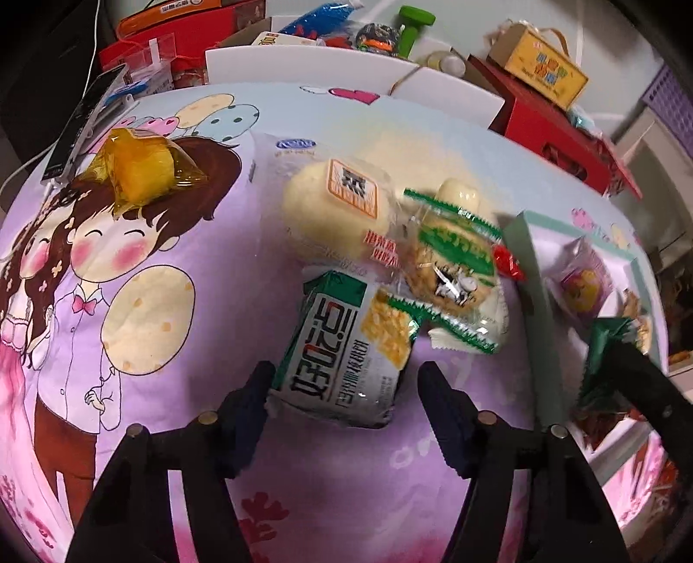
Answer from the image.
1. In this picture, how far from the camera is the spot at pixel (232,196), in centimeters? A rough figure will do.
15 cm
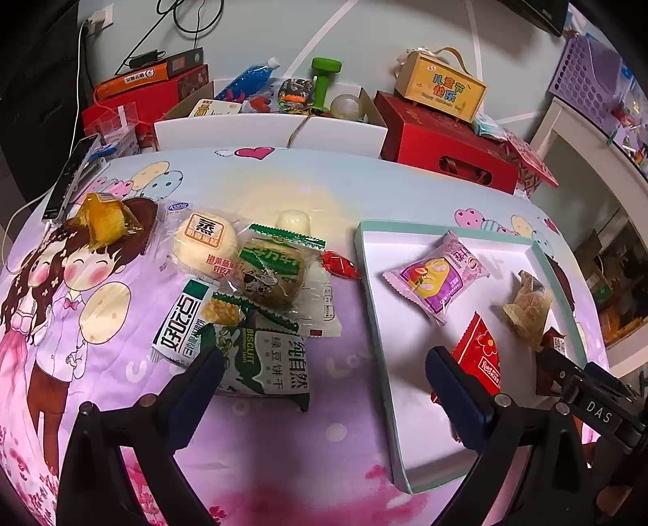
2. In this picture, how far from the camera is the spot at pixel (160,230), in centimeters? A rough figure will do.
17 cm
